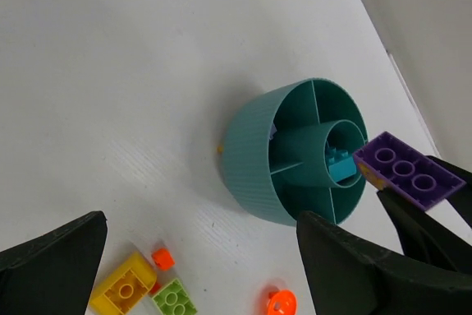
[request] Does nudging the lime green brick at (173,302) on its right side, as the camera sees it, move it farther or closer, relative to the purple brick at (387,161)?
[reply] Farther.
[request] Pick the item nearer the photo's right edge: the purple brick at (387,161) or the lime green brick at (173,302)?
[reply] The purple brick.
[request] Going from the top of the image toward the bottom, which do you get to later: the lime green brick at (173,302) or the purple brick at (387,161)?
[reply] The lime green brick.
